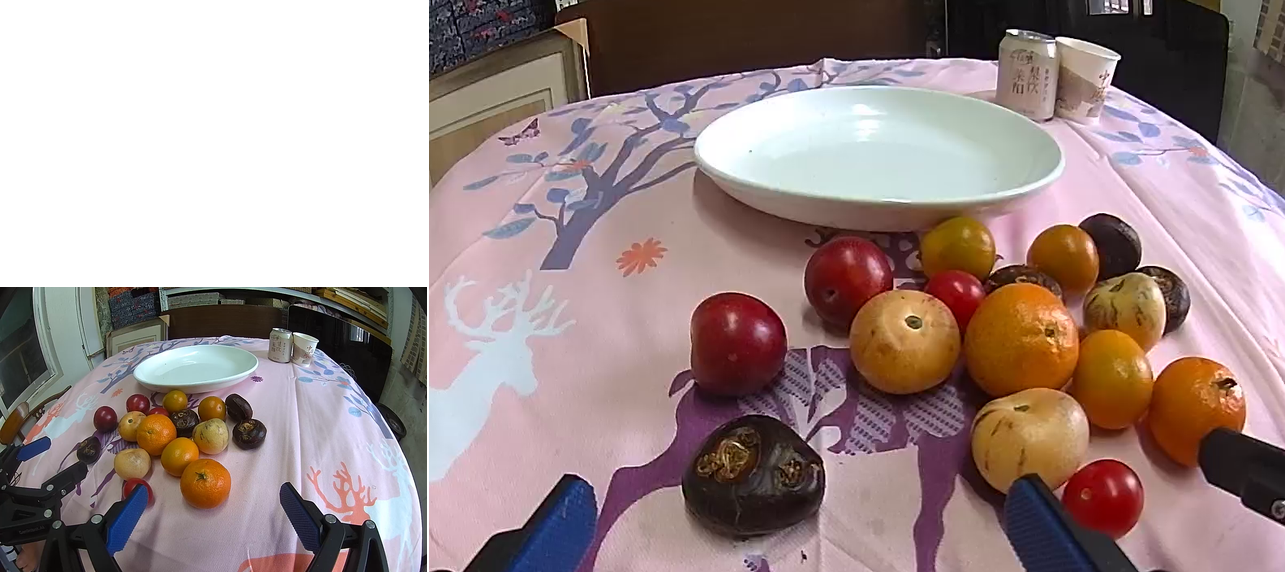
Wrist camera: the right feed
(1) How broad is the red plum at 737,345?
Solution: 37 mm.
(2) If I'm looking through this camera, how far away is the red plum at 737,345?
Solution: 186 mm.
